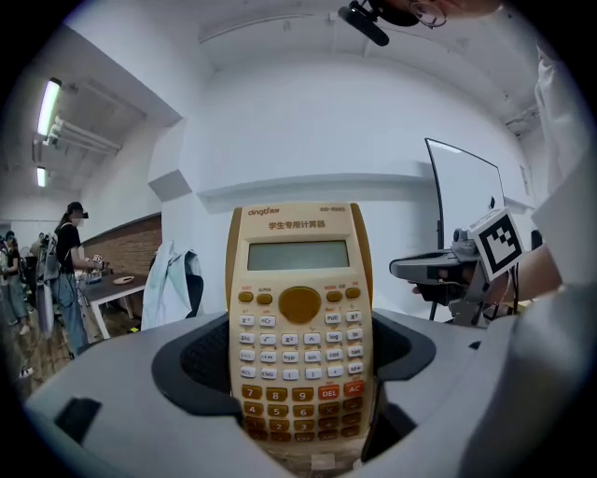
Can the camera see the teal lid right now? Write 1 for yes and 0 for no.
0
distance the point at (340, 312) and the point at (375, 246)
In mm, please. Just the number.
1060
Give a pixel on the tan scientific calculator, and its distance along the optical axis in mm. It may not be in the frame, in which case answer NOT_FOUND.
(299, 327), 83 millimetres
